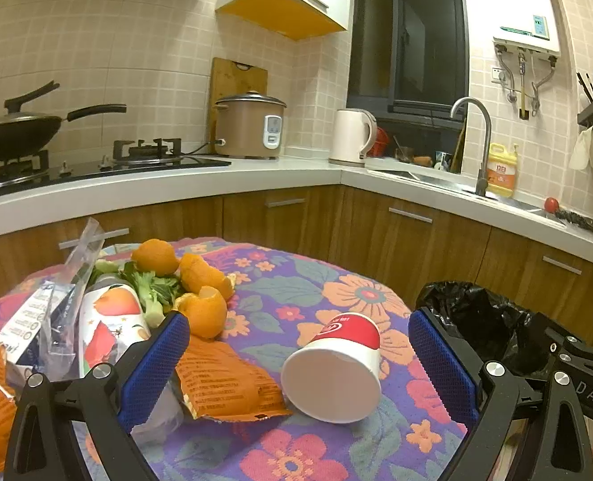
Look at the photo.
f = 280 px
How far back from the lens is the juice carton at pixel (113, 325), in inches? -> 6.2 inches
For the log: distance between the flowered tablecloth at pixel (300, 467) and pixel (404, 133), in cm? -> 149.2 centimeters
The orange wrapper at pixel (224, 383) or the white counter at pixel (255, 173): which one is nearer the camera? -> the orange wrapper
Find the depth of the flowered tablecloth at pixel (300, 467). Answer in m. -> 0.134 meters
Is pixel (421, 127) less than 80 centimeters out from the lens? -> no
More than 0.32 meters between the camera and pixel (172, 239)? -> yes
